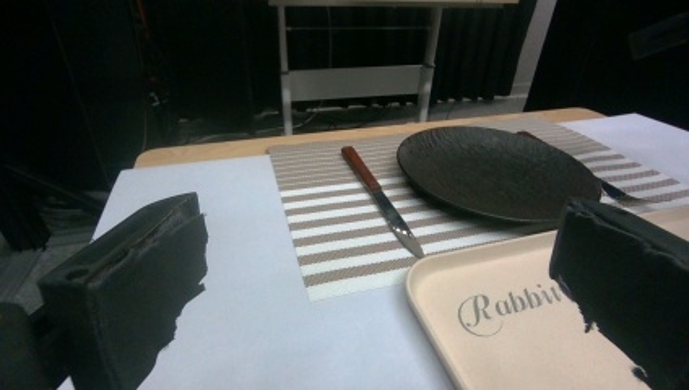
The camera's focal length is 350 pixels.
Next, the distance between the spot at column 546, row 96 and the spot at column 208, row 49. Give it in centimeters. About 151.8 cm, straight-line.
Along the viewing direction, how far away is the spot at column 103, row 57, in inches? I'd say 44.9 in.
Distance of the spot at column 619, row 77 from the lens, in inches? 49.3 in or so.
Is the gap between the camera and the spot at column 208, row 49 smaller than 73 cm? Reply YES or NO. NO
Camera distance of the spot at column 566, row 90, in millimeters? Approximately 1446 mm.
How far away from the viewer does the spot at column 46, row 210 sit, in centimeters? Its depth is about 136.4 cm.
